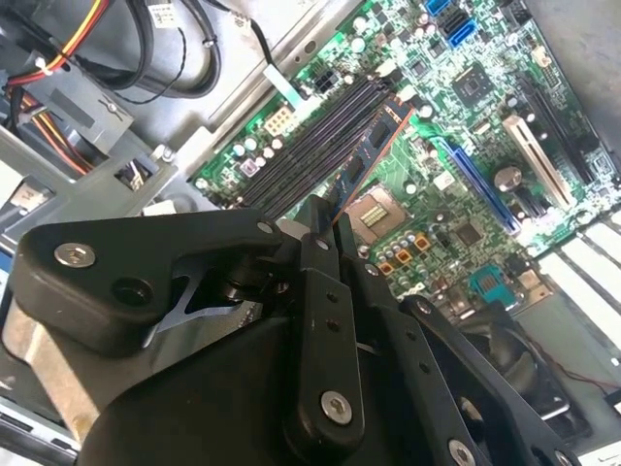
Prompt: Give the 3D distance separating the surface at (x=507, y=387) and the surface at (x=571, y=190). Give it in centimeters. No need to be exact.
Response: about 26 cm

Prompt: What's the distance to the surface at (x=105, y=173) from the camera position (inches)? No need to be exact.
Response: about 9 in

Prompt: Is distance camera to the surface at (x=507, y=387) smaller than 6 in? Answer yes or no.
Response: yes

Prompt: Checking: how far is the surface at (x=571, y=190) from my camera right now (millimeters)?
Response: about 292 mm

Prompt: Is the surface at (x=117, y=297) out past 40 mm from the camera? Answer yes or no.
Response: yes

